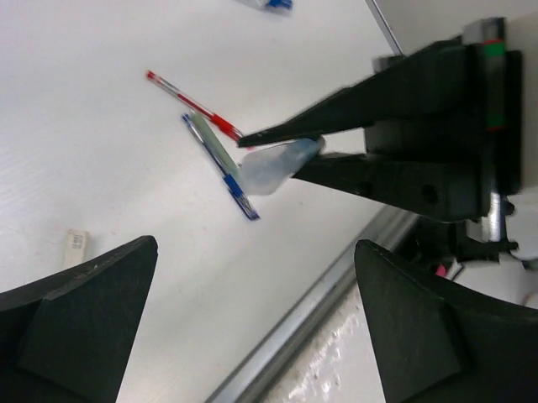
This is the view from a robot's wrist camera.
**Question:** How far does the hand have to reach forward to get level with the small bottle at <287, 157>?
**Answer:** 35 mm.

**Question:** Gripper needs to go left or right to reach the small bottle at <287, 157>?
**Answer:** Right.

